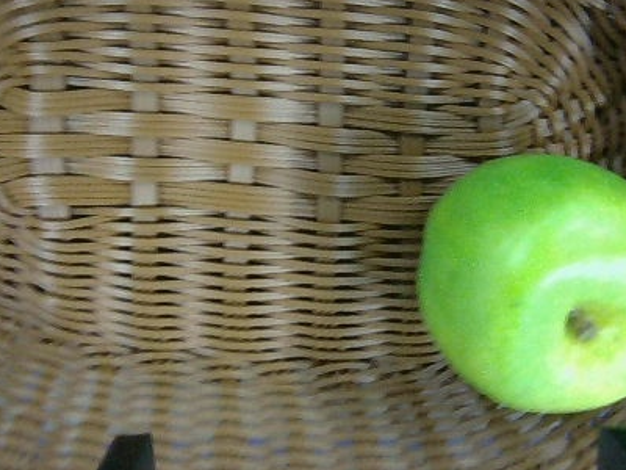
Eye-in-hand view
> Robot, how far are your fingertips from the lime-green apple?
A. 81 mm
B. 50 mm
A.
